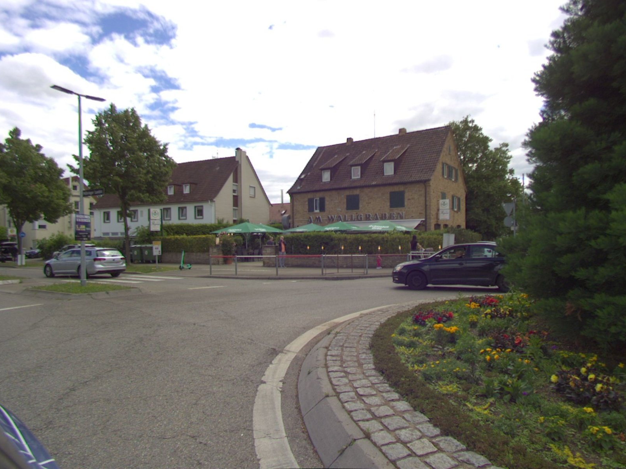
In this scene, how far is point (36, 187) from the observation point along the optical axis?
32111mm

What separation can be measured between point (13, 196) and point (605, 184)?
136ft

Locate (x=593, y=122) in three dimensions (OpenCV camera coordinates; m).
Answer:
(3.07, -1.20, 4.18)

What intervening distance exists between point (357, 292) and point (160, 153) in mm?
20721

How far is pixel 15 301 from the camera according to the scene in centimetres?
1096

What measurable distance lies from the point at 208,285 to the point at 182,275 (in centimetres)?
560

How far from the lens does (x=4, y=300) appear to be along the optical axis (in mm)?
11319

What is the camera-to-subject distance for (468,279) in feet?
37.3

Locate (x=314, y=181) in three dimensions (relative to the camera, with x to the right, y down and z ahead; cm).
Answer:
(19, -526, 4007)

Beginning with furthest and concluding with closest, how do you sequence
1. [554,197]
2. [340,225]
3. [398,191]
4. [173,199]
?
[173,199] → [398,191] → [340,225] → [554,197]

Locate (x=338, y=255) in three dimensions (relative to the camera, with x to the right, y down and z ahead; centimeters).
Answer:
(144, 115, 2175)

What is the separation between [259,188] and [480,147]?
28.4m

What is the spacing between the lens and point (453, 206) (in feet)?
123

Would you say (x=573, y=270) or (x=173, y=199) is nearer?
(x=573, y=270)

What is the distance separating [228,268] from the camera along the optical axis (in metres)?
24.6

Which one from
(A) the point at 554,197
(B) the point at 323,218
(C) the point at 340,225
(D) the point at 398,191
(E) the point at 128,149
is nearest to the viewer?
(A) the point at 554,197

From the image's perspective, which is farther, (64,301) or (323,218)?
(323,218)

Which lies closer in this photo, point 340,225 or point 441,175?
point 340,225

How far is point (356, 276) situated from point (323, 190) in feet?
70.7

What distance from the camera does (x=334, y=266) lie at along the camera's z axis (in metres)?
21.9

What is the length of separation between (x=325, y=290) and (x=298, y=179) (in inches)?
1204

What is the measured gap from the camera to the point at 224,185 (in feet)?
145

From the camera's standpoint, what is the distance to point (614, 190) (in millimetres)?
3848
